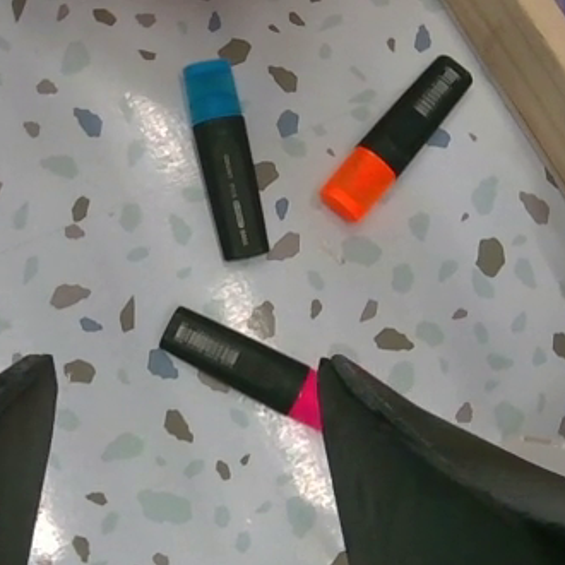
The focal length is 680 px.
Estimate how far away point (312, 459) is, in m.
0.343
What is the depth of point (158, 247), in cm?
35.4
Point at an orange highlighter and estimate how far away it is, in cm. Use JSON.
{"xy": [399, 136], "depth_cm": 35.0}
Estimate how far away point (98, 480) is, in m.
0.338
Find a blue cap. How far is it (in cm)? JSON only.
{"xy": [208, 79], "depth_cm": 35.0}
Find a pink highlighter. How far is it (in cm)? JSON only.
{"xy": [247, 365], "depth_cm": 33.3}
